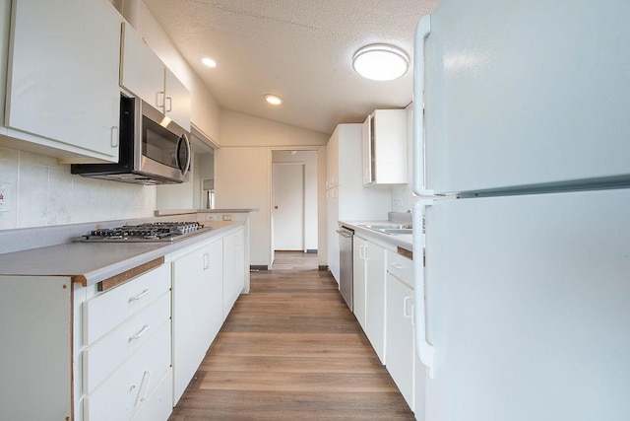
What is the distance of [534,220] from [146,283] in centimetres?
119

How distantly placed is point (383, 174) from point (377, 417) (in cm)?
204

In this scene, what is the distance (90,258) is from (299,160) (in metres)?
5.35

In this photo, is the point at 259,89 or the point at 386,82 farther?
the point at 259,89

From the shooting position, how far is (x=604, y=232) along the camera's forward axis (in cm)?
35

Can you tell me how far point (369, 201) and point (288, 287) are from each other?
150cm

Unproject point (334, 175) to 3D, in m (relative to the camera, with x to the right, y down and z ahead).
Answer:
(0.26, -0.47, 3.50)

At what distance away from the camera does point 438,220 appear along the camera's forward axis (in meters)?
0.70

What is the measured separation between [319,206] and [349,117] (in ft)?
5.02

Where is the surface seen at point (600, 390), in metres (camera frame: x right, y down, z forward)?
(0.37, 0.23, 0.34)

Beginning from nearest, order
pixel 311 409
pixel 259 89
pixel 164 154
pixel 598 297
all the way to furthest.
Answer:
pixel 598 297, pixel 311 409, pixel 164 154, pixel 259 89

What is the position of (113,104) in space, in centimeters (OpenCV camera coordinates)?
(-97, -51, 127)

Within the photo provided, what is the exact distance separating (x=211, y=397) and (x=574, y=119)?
1.81 meters

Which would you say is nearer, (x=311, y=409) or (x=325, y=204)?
(x=311, y=409)

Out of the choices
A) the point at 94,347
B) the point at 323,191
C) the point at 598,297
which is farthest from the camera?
the point at 323,191

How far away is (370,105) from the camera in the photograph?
302cm

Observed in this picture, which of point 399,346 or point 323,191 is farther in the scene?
point 323,191

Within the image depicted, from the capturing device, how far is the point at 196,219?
3170 mm

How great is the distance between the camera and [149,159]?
150 cm

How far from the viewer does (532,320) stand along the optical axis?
0.44 meters

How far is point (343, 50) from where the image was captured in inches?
81.9

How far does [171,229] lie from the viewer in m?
1.54

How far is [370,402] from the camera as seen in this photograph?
4.61 feet
